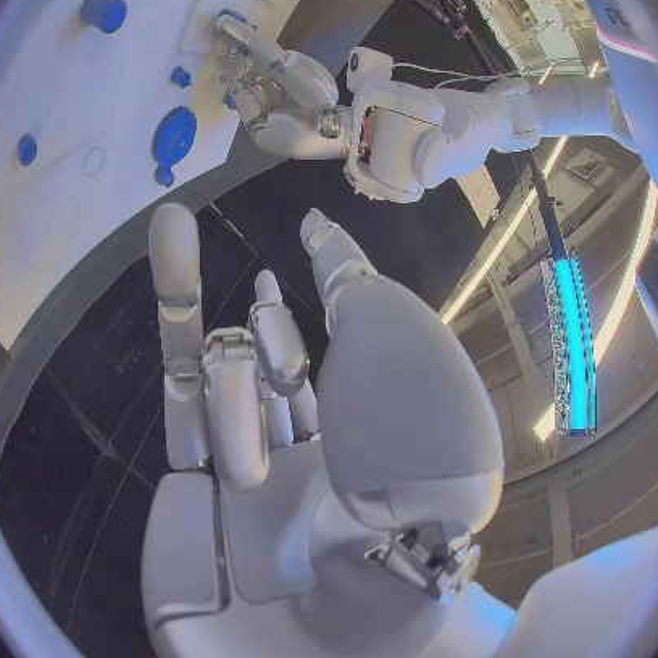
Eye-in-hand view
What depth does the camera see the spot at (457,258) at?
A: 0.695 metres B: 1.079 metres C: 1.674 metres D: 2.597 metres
B: 1.079 metres
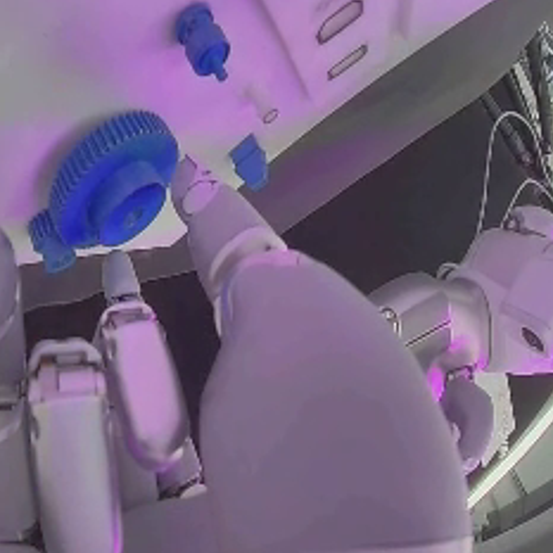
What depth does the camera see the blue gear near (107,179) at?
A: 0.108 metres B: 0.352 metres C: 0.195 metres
A: 0.108 metres
